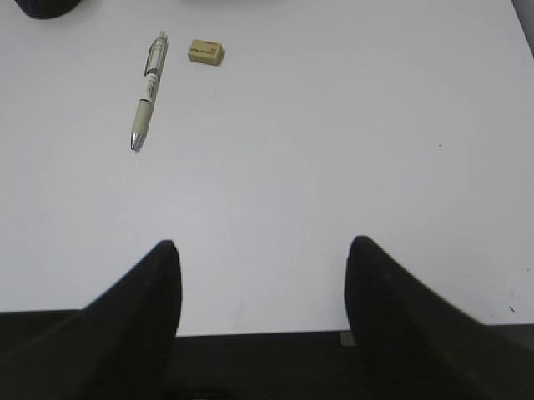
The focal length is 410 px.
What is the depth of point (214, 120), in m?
0.396
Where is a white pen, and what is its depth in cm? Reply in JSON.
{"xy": [158, 49], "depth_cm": 43.1}
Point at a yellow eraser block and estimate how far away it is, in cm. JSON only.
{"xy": [203, 52], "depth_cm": 41.8}
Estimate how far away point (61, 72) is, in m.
0.433
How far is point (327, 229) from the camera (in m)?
0.344
